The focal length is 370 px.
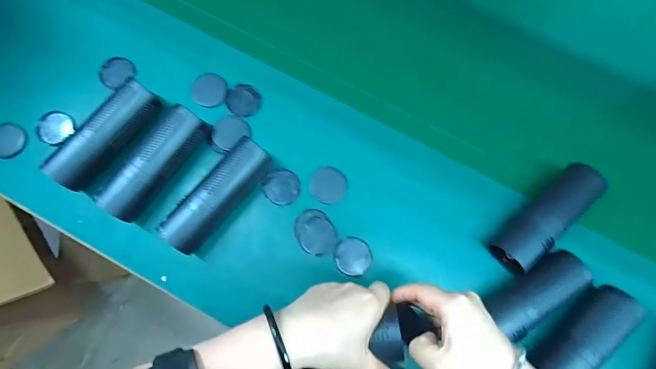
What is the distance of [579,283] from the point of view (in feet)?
1.499

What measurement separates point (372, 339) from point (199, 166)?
1.116 ft

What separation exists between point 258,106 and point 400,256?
29.5 cm

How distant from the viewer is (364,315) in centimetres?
32.8

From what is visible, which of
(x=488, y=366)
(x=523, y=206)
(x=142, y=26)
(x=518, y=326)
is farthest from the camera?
(x=142, y=26)

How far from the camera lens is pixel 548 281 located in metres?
0.455

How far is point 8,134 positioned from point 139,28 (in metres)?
0.240

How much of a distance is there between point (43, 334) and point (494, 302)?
0.797 meters

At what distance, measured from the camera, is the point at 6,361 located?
24.93 inches

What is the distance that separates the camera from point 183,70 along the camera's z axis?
0.559 metres

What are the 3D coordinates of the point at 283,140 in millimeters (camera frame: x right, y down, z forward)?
(-65, -65, 548)

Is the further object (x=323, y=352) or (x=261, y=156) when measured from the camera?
(x=261, y=156)

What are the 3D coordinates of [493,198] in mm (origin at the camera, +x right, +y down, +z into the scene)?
(226, 20, 512)

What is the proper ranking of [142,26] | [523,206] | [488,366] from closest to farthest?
[488,366]
[523,206]
[142,26]

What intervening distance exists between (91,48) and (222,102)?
0.729 feet

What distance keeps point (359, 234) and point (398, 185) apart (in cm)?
9.3

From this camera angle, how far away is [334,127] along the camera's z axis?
22.22 inches

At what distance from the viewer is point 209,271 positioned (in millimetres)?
499

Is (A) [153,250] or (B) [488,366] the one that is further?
(A) [153,250]

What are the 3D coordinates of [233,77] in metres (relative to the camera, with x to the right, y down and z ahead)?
(-0.141, -0.159, 0.558)

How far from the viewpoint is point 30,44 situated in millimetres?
573

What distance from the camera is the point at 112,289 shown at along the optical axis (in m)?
1.194
